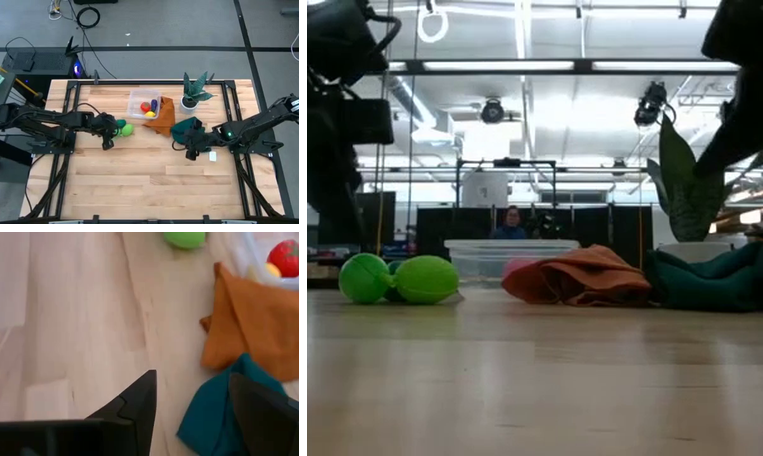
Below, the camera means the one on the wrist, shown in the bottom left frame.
**Question:** In order to align with the dark green cloth seen at (214, 413), should the arm translate left or right?
A. right
B. left
**Answer:** A

**Question:** According to the camera on the gripper, do we move up or down to point at the dark green cloth seen at (214, 413)?
A. up
B. down
**Answer:** B

**Question:** Question for the scene: gripper goes 3.4 cm ahead in its facing direction — is the dark green cloth seen at (214, 413) still beyond it?
A. Yes
B. No
**Answer:** A

